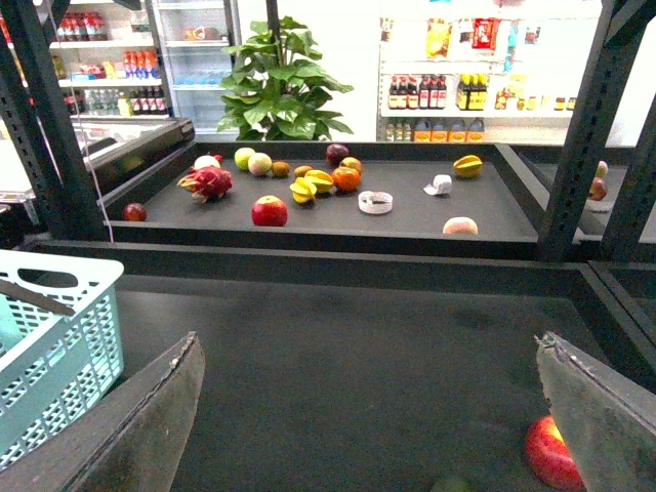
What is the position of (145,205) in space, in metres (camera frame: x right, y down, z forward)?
(-0.553, -0.138, 1.224)

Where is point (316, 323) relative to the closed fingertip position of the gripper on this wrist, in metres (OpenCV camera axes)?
(-0.031, 0.109, 0.645)

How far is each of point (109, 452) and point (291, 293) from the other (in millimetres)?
761

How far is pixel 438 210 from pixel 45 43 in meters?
0.962

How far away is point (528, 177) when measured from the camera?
1.181m

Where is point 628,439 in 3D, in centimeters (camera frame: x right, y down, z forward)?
(5.3, 3.3, 7.2)

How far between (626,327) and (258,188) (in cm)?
103.5

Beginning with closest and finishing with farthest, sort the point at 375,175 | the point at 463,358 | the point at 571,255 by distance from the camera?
the point at 463,358 < the point at 571,255 < the point at 375,175

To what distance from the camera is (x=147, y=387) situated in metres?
0.077

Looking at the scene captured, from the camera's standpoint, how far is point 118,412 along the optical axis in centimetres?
7.2

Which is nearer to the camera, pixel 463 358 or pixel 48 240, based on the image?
pixel 463 358

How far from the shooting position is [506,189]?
4.136ft

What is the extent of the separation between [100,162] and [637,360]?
1294mm

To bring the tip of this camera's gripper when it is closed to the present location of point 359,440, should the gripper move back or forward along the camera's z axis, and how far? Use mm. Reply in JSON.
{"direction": "forward", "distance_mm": 444}

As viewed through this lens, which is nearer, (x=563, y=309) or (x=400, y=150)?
(x=563, y=309)

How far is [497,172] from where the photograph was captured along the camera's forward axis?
1.385 meters

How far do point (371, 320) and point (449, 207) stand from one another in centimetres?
55.0

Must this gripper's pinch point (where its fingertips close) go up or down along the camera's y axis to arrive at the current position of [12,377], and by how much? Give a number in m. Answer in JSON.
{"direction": "down", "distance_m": 0.102}

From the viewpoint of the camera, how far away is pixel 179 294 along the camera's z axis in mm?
831

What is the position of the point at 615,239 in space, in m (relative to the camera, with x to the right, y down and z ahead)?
(0.559, -0.023, 0.788)

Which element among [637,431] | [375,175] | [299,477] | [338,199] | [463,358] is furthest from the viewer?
[375,175]

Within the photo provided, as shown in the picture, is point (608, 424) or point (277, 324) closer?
point (608, 424)

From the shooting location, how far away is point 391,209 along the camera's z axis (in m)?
1.164

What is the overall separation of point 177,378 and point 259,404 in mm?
555

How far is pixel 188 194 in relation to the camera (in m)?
1.297

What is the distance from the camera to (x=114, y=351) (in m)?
0.586

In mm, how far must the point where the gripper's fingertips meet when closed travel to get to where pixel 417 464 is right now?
492
